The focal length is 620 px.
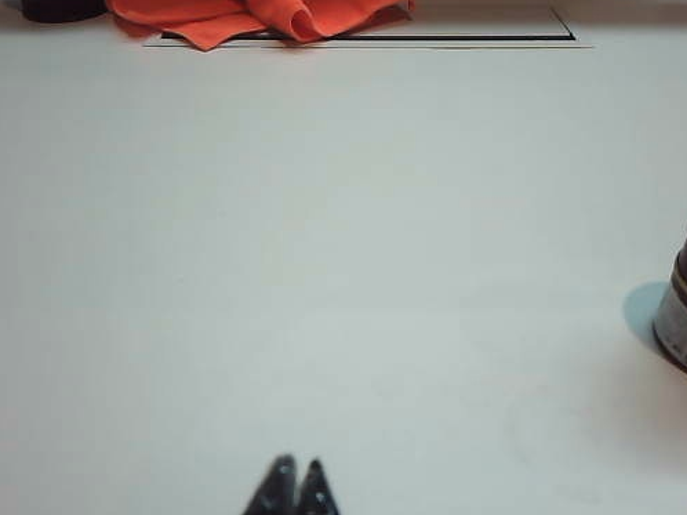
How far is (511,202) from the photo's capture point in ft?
1.194

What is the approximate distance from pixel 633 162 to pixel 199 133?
28.9 centimetres

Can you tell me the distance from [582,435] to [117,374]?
0.191 m

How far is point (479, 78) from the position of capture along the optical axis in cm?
49.7

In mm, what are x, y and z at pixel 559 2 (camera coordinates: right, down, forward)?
(225, -266, 640)

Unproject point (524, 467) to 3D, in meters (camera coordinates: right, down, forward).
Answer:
(0.067, 0.077, 0.234)

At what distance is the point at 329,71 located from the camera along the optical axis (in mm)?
512

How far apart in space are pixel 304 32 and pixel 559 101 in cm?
22.9

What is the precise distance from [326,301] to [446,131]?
0.610 ft

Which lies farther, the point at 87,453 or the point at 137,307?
the point at 137,307

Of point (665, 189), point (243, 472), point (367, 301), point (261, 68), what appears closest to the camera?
point (243, 472)

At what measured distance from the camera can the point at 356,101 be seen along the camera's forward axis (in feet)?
1.536

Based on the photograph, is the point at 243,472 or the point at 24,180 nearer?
the point at 243,472

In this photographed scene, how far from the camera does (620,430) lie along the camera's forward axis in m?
0.245

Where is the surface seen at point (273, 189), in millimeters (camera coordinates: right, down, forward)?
(-42, -41, 378)

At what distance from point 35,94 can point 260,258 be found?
27.6cm

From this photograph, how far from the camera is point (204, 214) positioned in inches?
14.10

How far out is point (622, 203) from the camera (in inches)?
14.21

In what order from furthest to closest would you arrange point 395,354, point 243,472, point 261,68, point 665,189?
point 261,68 > point 665,189 > point 395,354 > point 243,472

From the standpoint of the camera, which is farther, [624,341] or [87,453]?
[624,341]

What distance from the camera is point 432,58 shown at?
52.8 centimetres

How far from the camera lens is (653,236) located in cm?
33.7

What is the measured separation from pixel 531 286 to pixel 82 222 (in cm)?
24.5
